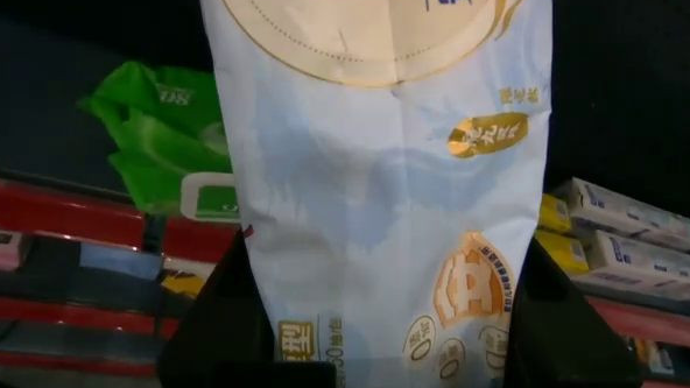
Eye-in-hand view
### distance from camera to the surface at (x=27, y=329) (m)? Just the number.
0.858

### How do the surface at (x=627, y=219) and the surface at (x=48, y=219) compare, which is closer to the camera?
surface at (x=48, y=219)

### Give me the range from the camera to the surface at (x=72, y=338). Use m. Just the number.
0.882

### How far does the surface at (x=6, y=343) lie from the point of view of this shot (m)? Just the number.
0.842

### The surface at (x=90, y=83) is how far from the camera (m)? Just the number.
0.321

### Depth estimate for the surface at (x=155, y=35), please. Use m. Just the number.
0.354

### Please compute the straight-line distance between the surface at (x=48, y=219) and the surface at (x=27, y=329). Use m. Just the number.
0.817

